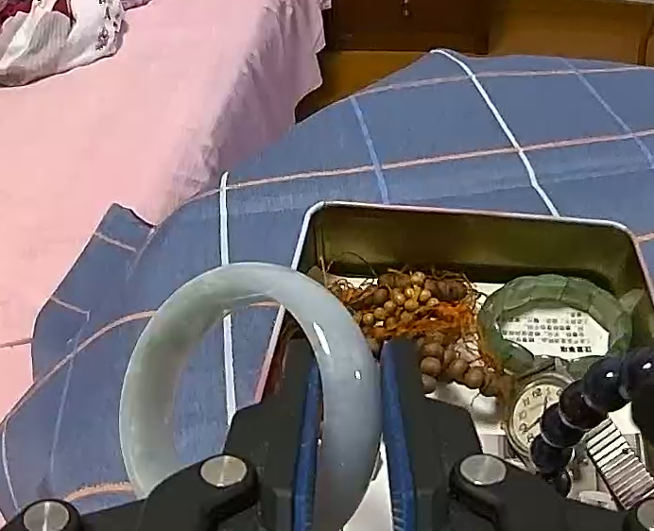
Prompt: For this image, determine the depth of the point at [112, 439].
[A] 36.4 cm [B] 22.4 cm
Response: B

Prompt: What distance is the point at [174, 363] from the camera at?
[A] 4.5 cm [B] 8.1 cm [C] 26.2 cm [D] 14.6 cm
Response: D

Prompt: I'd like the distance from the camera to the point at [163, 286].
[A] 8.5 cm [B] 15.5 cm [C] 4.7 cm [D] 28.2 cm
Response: D

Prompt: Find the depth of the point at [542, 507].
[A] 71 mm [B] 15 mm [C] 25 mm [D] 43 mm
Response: A

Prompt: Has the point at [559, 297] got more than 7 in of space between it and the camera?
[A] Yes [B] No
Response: A

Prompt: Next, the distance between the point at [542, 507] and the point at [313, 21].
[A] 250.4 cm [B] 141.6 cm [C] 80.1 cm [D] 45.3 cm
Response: B

